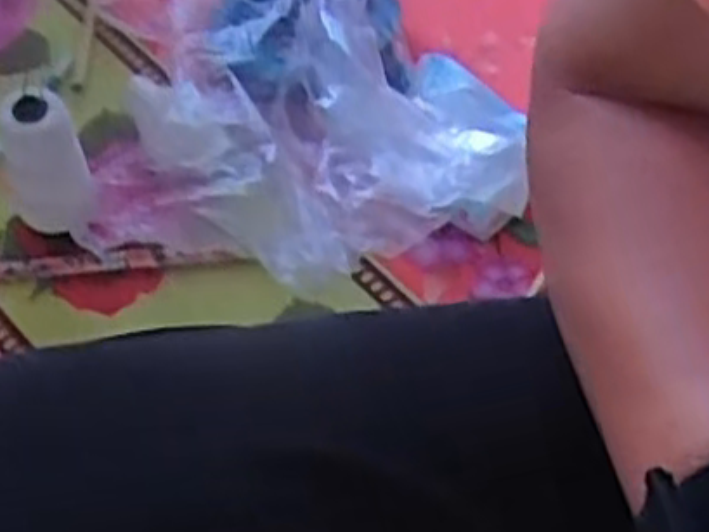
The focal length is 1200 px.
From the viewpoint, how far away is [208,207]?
0.742 meters

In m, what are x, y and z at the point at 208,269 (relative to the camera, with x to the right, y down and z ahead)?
(-0.098, 0.002, 0.803)

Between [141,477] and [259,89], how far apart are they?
0.576m

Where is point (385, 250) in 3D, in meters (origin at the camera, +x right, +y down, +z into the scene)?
(0.020, -0.010, 0.765)

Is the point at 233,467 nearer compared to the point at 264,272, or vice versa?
the point at 233,467

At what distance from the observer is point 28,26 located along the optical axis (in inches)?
35.72

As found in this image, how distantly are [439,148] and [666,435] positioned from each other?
497 millimetres

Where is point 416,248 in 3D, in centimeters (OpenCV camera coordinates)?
(4.1, -1.1, 77.9)

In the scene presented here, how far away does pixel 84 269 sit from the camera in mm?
807

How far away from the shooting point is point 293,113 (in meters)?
0.792

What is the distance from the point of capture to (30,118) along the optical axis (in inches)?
29.53

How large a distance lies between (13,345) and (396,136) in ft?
0.939

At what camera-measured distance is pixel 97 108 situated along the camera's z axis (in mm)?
861

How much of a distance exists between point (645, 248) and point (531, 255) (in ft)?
1.765

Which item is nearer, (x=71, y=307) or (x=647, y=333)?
(x=647, y=333)

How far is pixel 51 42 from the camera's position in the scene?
90.8 cm

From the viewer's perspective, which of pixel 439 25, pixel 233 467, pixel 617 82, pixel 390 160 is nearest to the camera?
pixel 233 467

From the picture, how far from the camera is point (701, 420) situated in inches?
10.74

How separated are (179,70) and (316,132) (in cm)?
11.0

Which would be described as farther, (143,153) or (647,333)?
(143,153)

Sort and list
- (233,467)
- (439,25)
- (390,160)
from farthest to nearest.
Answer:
(439,25), (390,160), (233,467)

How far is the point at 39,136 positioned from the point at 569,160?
502 mm

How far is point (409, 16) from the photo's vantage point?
2.910 ft
